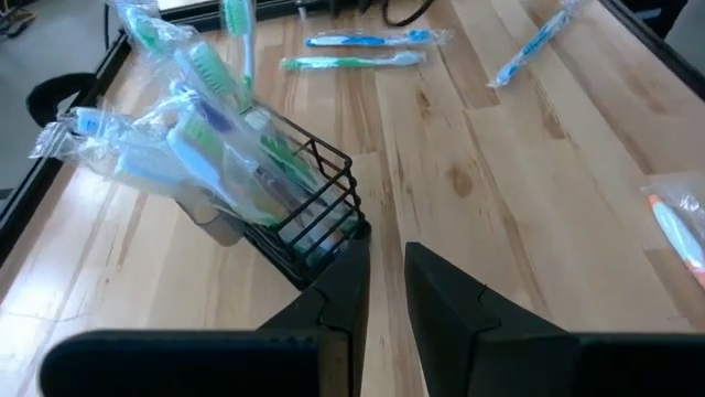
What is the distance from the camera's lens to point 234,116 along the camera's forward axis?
186 millimetres

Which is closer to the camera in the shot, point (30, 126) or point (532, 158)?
point (532, 158)

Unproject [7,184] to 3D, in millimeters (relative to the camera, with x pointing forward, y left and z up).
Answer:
(1999, 1969, 98)

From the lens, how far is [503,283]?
27.8 cm

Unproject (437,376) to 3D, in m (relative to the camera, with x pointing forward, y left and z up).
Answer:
(0.077, -0.018, -0.038)

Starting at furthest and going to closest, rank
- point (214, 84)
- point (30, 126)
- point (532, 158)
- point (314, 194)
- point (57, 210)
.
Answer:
point (30, 126)
point (57, 210)
point (532, 158)
point (314, 194)
point (214, 84)

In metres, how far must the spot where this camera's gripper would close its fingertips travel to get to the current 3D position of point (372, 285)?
0.19

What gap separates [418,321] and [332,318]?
0.115 feet

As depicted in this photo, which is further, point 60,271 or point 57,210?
point 57,210

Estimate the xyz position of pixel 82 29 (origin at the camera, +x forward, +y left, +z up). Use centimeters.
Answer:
(322.3, 249.5, 157.8)

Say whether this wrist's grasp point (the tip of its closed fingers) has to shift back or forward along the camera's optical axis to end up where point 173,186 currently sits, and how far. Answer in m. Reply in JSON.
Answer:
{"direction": "forward", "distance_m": 0.075}

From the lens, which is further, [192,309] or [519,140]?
[519,140]

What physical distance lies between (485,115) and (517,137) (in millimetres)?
46

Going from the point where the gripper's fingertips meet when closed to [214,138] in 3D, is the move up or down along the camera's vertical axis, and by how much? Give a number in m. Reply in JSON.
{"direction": "up", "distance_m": 0.047}

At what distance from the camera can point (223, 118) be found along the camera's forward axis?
17.0 cm

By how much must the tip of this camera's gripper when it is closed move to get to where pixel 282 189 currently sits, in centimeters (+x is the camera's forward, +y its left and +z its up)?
(11.2, 5.5, 2.7)

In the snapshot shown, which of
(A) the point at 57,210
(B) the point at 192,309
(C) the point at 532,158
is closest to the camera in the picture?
(B) the point at 192,309

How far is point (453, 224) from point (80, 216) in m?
0.41

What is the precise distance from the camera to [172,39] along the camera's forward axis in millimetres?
162

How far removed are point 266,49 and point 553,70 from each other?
41.2 cm

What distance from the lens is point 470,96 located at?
16.32 inches

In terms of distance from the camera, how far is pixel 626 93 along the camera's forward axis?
14.82 inches

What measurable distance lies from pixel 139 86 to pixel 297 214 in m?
0.49

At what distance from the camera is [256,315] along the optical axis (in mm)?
296

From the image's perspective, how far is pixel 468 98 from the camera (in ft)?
1.35

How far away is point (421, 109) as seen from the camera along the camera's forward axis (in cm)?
41.6

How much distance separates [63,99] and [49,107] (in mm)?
21
